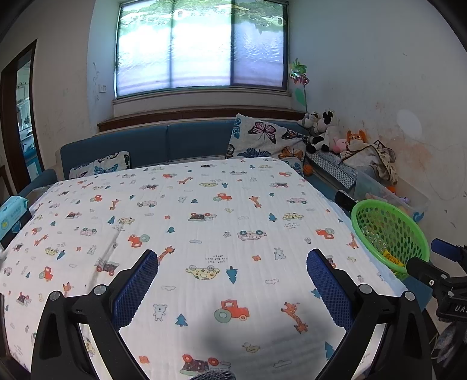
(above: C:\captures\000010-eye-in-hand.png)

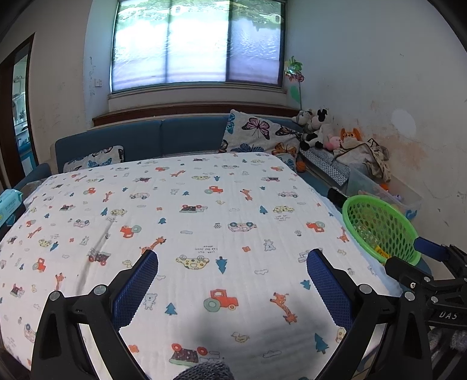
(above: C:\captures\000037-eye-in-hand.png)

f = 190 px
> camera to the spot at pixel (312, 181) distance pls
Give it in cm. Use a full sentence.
The depth of the spot at pixel (312, 181) is 121.7 centimeters.
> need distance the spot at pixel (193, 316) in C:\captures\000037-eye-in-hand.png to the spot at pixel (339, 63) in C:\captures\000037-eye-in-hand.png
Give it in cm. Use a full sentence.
The actual distance between the spot at pixel (193, 316) in C:\captures\000037-eye-in-hand.png and the spot at pixel (339, 63) in C:\captures\000037-eye-in-hand.png is close to 171.3 centimeters.
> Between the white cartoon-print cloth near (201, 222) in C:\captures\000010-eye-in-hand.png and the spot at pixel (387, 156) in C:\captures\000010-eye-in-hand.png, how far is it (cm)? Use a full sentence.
The straight-line distance between the spot at pixel (387, 156) in C:\captures\000010-eye-in-hand.png and the white cartoon-print cloth near (201, 222) in C:\captures\000010-eye-in-hand.png is 110.4 centimeters.
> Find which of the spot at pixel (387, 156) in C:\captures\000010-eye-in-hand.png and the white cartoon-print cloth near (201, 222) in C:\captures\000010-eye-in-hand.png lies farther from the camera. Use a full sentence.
Between the spot at pixel (387, 156) in C:\captures\000010-eye-in-hand.png and the white cartoon-print cloth near (201, 222) in C:\captures\000010-eye-in-hand.png, the greater distance from the camera belongs to the spot at pixel (387, 156) in C:\captures\000010-eye-in-hand.png.
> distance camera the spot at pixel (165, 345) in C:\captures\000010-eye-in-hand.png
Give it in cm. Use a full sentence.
The spot at pixel (165, 345) in C:\captures\000010-eye-in-hand.png appears at a camera distance of 15.3 centimeters.
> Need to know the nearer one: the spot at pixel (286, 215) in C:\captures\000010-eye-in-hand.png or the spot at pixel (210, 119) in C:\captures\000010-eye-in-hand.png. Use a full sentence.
Between the spot at pixel (286, 215) in C:\captures\000010-eye-in-hand.png and the spot at pixel (210, 119) in C:\captures\000010-eye-in-hand.png, the one more in the foreground is the spot at pixel (286, 215) in C:\captures\000010-eye-in-hand.png.
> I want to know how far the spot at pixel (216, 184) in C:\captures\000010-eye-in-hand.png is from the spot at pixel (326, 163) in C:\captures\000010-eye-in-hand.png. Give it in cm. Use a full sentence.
The distance from the spot at pixel (216, 184) in C:\captures\000010-eye-in-hand.png to the spot at pixel (326, 163) in C:\captures\000010-eye-in-hand.png is 100.9 centimeters.
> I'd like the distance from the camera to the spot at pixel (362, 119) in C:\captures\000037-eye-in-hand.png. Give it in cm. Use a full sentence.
From the lens, the spot at pixel (362, 119) in C:\captures\000037-eye-in-hand.png is about 100.0 centimeters away.
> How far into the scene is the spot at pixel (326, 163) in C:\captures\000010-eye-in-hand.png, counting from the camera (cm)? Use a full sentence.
The camera sees the spot at pixel (326, 163) in C:\captures\000010-eye-in-hand.png at a depth of 120.6 centimeters.
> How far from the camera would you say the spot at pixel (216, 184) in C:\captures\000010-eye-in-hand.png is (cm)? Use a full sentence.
The distance between the lens and the spot at pixel (216, 184) in C:\captures\000010-eye-in-hand.png is 51.3 centimeters.
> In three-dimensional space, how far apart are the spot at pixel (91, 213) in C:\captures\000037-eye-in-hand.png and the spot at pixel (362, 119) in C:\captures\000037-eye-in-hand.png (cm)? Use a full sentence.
From the spot at pixel (91, 213) in C:\captures\000037-eye-in-hand.png to the spot at pixel (362, 119) in C:\captures\000037-eye-in-hand.png it is 150.0 centimeters.
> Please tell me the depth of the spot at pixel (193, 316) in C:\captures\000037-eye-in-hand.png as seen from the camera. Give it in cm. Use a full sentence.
The spot at pixel (193, 316) in C:\captures\000037-eye-in-hand.png is at a depth of 18.8 centimeters.
